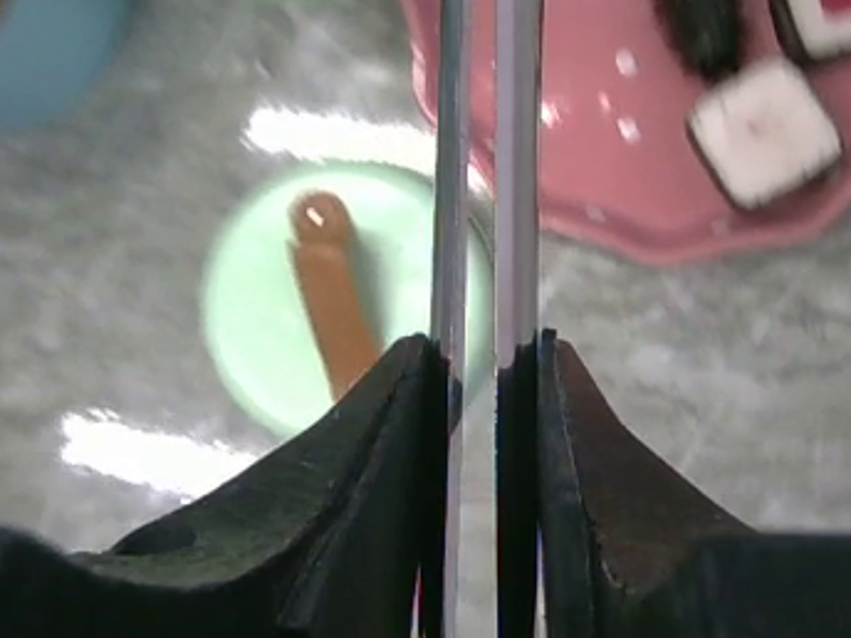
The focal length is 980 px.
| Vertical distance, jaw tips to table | 21.0 cm |
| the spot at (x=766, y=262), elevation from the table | 0.0 cm |
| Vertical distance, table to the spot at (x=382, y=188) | 2.3 cm |
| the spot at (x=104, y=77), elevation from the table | 0.0 cm |
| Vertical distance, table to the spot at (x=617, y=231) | 1.9 cm |
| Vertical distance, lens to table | 35.9 cm |
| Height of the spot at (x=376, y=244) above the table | 2.4 cm |
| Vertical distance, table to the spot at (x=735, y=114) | 3.3 cm |
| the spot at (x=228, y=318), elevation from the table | 2.4 cm |
